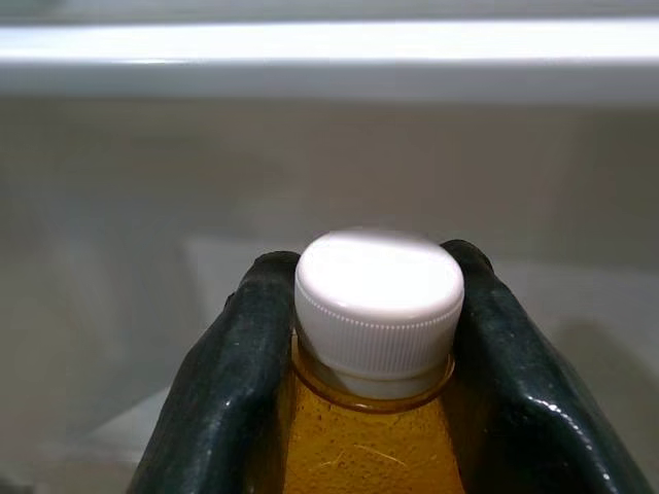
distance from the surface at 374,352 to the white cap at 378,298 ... 8 millimetres.
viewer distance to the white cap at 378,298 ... 62 millimetres.
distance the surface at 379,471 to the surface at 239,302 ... 36 millimetres.
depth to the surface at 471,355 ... 65 millimetres.
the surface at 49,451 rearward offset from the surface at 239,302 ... 151 millimetres.
